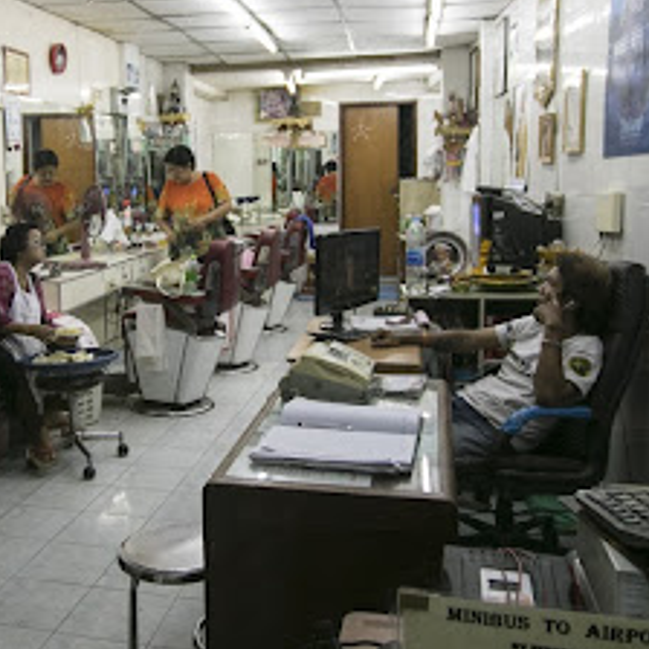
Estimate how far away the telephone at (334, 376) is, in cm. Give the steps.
Opposite edges: (281, 382), (377, 388)
Actual span across the view ≈ 30.6 cm
Apparent span = sqrt((377 - 281)^2 + (388 - 382)^2) = 96 px
Focal length ≈ 770 px
Distance = focal length * actual span / apparent span = 770 * 30.6 / 96 = 245.4 cm
